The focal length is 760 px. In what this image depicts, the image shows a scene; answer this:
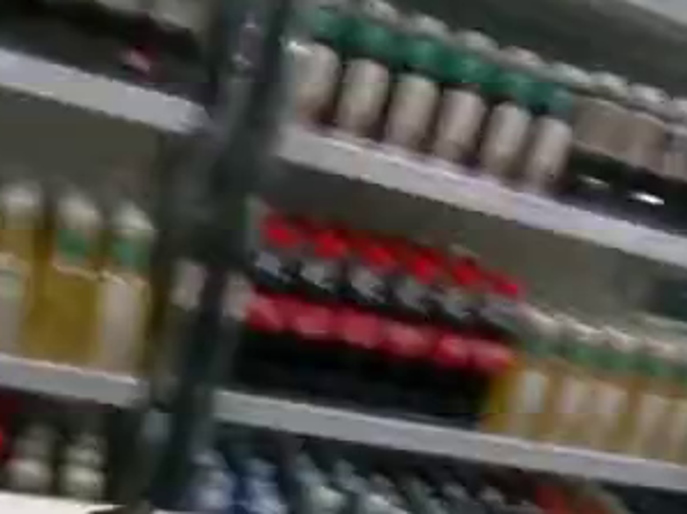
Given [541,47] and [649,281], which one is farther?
[649,281]

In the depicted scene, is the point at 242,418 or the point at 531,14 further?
the point at 531,14

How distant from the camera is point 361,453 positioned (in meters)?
1.314

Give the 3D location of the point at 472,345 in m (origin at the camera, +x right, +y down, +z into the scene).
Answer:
(0.185, 0.132, 1.133)

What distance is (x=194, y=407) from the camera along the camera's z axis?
0.896m

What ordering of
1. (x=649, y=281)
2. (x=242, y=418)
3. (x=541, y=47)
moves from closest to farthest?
1. (x=242, y=418)
2. (x=541, y=47)
3. (x=649, y=281)

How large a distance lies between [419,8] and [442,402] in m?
0.667

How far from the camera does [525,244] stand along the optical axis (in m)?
1.515

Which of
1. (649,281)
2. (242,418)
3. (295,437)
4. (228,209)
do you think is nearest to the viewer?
(228,209)

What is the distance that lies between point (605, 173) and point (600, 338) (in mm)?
254

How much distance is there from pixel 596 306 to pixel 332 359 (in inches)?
28.92

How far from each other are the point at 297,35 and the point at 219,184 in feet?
0.623

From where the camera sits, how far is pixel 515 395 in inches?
45.97

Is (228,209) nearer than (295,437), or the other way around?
(228,209)

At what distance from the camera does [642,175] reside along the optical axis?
123.7 centimetres

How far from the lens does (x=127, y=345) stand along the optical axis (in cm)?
95.7

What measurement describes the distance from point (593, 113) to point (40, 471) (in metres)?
0.939

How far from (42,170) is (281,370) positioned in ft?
1.669

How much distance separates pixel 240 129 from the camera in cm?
87.1

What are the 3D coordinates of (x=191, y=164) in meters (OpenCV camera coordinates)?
(-0.197, -0.118, 0.977)

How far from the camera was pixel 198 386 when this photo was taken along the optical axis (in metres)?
0.897

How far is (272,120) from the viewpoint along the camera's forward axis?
2.911ft

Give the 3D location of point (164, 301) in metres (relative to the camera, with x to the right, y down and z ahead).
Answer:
(-0.225, 0.056, 0.928)
